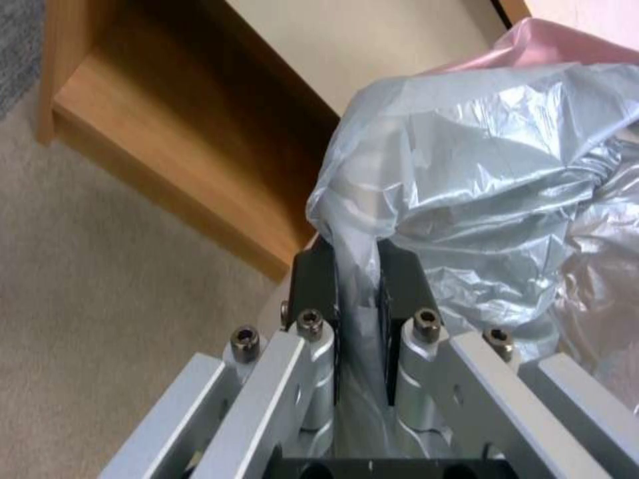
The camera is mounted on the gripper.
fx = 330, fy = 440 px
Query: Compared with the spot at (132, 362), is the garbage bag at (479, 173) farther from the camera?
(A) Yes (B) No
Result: B
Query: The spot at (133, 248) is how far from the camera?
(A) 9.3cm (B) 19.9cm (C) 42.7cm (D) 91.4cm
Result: C
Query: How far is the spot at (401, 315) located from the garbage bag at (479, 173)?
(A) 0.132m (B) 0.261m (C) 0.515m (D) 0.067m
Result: D
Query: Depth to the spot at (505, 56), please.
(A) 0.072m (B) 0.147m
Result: B
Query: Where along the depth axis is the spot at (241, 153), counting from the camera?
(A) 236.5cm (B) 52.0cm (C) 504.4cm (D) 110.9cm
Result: B
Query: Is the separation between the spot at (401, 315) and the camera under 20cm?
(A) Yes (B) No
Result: A
